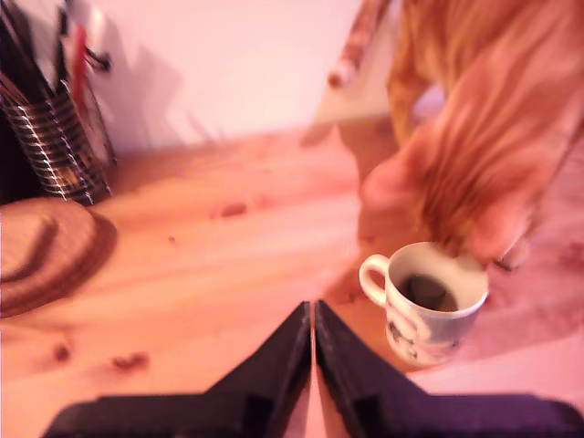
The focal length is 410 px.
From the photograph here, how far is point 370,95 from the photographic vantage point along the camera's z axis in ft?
2.490

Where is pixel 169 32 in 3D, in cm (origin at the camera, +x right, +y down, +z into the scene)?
(-18.7, -28.4, 61.8)

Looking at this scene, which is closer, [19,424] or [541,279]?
[19,424]

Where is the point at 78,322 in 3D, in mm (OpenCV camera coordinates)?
(-229, 106, 438)

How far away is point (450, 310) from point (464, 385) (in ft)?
0.213

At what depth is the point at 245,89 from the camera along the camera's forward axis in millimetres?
699

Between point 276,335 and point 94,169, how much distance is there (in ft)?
1.823

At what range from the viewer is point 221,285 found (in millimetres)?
469

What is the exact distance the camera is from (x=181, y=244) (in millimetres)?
527

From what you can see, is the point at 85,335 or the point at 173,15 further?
the point at 173,15

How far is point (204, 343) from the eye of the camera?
1.340 ft

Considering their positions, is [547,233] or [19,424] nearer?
[19,424]

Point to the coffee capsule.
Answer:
[429,293]

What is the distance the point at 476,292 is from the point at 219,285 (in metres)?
0.268

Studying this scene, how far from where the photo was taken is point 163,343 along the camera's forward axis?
41.0 centimetres

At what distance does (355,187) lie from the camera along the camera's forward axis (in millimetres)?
606

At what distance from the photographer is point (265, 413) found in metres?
0.061

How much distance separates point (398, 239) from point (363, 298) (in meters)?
0.107
